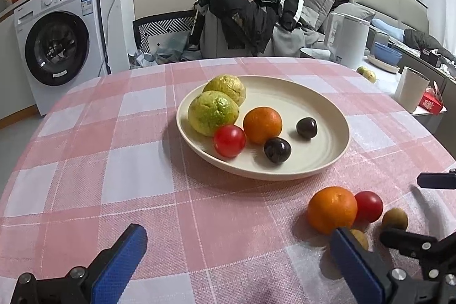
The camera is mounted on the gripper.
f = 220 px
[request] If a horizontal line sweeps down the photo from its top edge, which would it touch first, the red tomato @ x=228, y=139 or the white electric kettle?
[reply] The white electric kettle
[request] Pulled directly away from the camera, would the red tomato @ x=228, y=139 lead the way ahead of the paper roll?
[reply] No
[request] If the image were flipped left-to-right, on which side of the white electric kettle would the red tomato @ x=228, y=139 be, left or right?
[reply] Right
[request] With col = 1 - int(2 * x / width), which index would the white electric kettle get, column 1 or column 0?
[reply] Column 0
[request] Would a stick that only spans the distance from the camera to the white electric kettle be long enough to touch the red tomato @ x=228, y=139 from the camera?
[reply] Yes
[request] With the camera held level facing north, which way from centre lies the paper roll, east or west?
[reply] East
